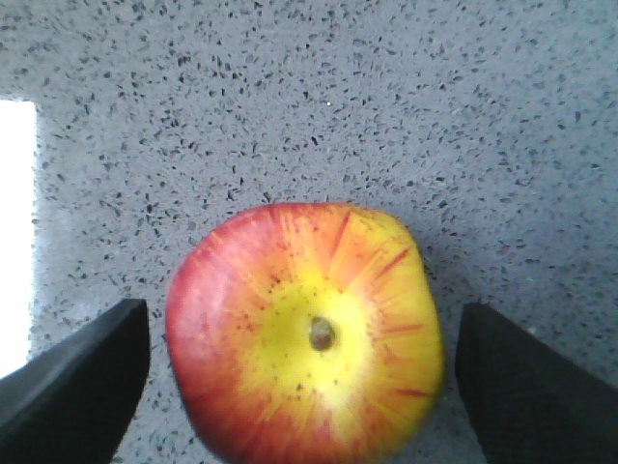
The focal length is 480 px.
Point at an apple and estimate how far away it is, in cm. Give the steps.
Pixel: (304, 349)
Edge pixels: (166, 333), (439, 333)
Apparent size = 439 - 166 = 273 px
True size ≈ 5.9 cm
Depth = focal length * true size / apparent size = 480 * 5.9 / 273 = 10.4 cm
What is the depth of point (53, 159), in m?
0.164
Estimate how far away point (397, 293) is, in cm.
10.1
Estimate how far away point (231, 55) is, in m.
0.169
